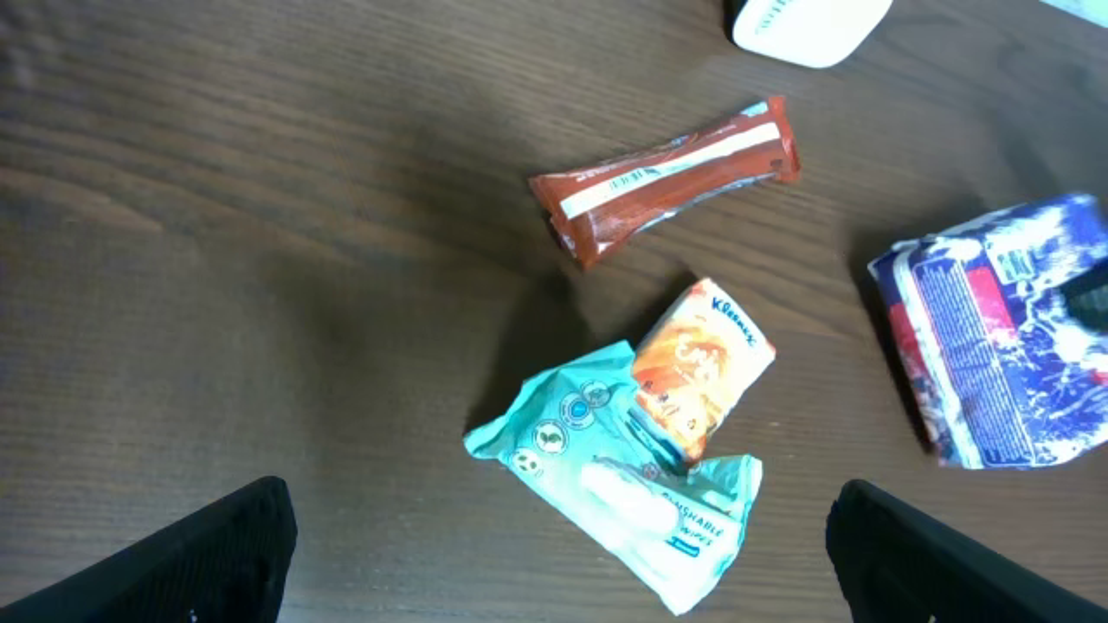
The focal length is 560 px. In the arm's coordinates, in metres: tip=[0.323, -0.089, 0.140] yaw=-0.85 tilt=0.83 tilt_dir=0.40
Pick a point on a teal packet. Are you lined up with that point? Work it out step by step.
Teal packet: pixel (663, 518)
Going straight down, the gripper lands at: (435, 504)
Error right in the image ≈ 0.080 m
Error up in the image ≈ -0.005 m
Image right, in the arm's axes = (cos(yaw), sin(yaw)) = (cos(-0.85), sin(-0.85)) = (0.660, -0.751)
Image up, in the arm's axes = (-sin(yaw), cos(yaw)) = (0.751, 0.660)
Move = error right · image right + error up · image up = 0.080 · (0.660, -0.751) + (-0.005) · (0.751, 0.660) = (0.049, -0.063) m
Target = tip + move = (0.323, -0.089) + (0.049, -0.063) = (0.372, -0.152) m
Length of the move = √(0.049² + (-0.063)²) = 0.080 m
Lined up (within 0.02 m)? 0.080 ≥ 0.02, so no
